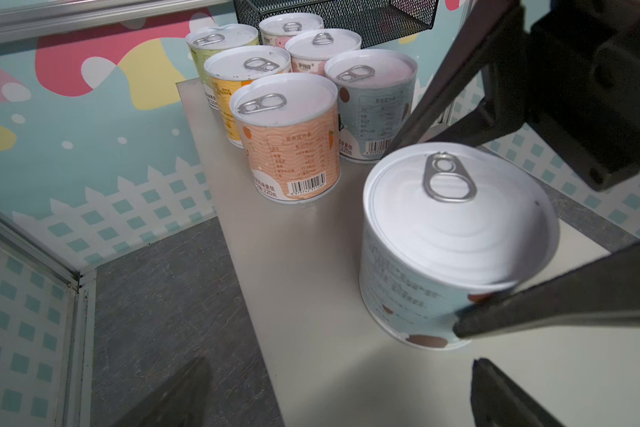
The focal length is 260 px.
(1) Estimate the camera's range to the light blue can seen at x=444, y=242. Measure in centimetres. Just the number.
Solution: 10
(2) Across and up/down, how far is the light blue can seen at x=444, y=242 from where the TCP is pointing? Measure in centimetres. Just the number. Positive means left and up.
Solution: -4, 4
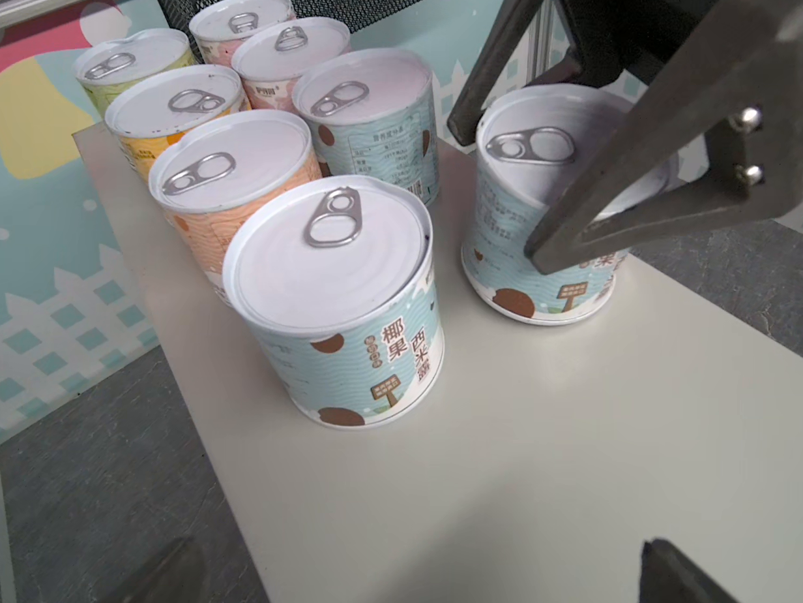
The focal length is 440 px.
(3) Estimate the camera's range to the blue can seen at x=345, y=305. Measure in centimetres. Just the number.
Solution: 14
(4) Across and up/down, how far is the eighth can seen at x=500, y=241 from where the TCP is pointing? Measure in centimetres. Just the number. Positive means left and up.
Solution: -4, 3
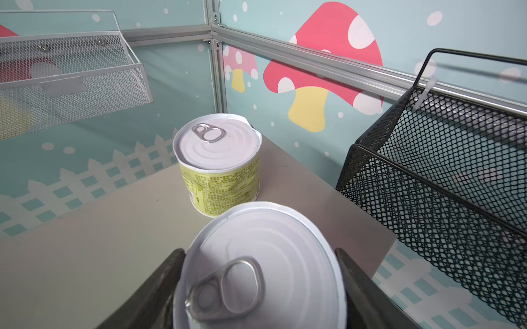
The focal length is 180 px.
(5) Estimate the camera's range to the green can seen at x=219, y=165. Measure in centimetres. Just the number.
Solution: 14
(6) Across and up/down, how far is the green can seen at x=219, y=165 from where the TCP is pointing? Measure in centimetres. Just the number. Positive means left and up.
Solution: 3, 2
